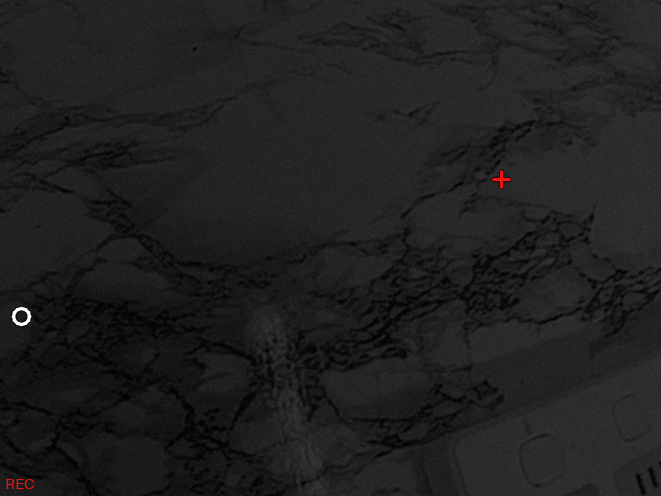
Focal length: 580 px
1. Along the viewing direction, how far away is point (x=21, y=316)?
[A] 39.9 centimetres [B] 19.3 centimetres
[B] 19.3 centimetres
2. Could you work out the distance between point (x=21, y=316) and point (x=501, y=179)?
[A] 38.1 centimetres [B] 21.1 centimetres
[B] 21.1 centimetres
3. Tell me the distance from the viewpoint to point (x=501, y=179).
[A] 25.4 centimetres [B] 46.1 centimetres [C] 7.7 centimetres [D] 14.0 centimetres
[A] 25.4 centimetres
